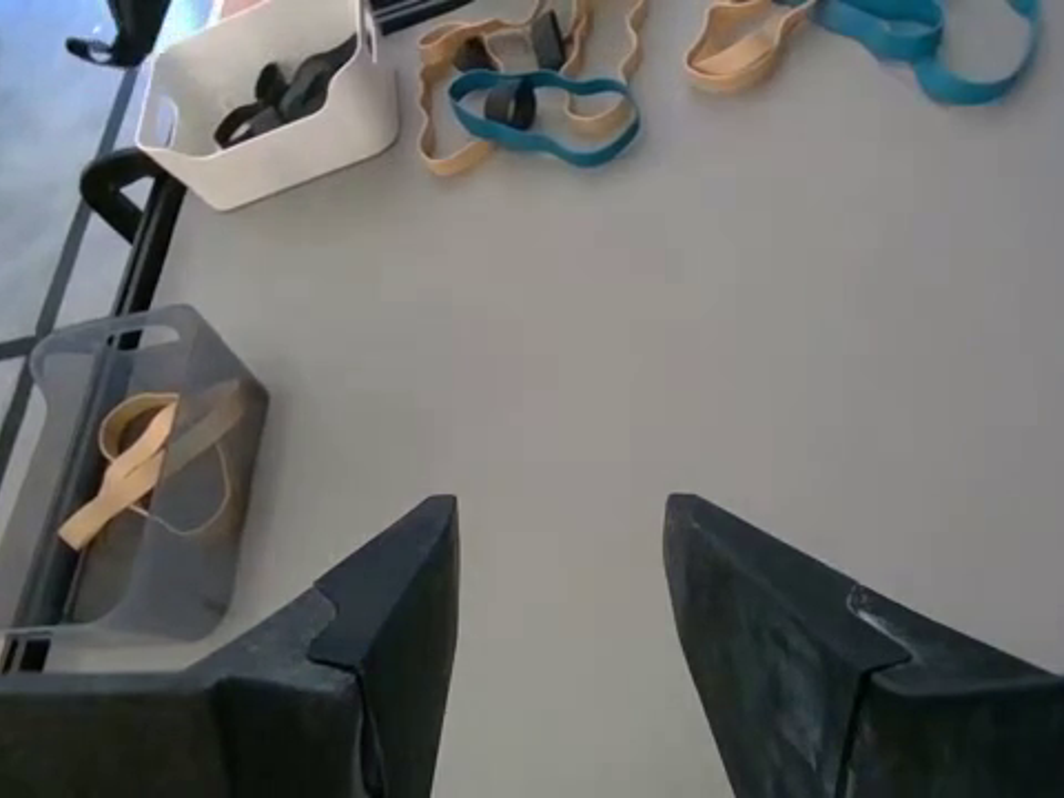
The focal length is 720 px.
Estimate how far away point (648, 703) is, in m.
0.326
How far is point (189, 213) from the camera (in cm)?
61.8
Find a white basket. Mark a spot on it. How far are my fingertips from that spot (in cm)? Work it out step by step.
Where the fingertips would meet: at (560, 531), depth ≈ 11.0 cm
White basket: at (298, 165), depth ≈ 56.6 cm
Ahead = object depth - fingertip depth = 56.6 - 11.0 = 45.6 cm
Right of the fingertips ≈ -16.5 cm
Down from the fingertips ≈ -20.9 cm
Distance = √(ahead² + right² + down²) = √(45.6² + (-16.5)² + (-20.9)²) = 52.8 cm
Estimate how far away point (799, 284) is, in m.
0.398
